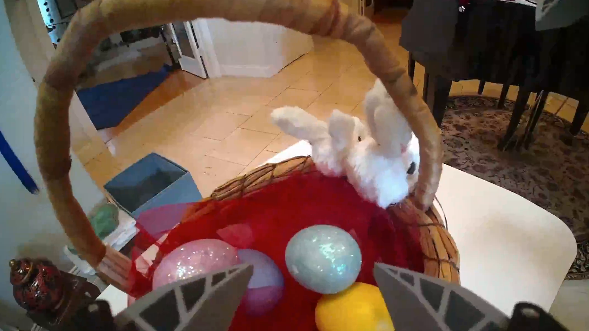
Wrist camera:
If the yellow egg near (x=353, y=320) shifted slightly right in the frame, would the horizontal distance between the yellow egg near (x=353, y=320) and the purple egg near (x=264, y=293) shrink?
no
When the purple egg near (x=264, y=293) is pulled away from the yellow egg near (x=353, y=320), which side of the purple egg near (x=264, y=293) goes last, right or left?
right
